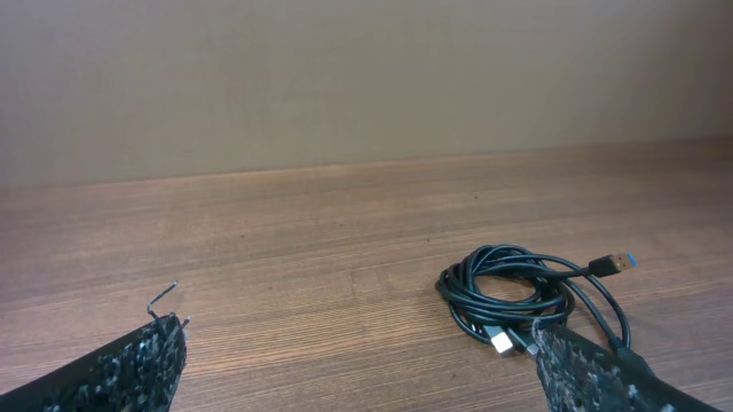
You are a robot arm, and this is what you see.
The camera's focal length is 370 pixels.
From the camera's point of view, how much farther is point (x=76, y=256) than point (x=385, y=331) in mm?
~83 mm

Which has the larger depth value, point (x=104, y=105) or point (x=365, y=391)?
point (x=104, y=105)

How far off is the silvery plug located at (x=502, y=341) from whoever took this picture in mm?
~298 mm

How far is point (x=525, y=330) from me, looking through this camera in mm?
~306 mm

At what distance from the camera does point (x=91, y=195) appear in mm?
~529 mm

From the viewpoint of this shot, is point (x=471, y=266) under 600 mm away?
yes

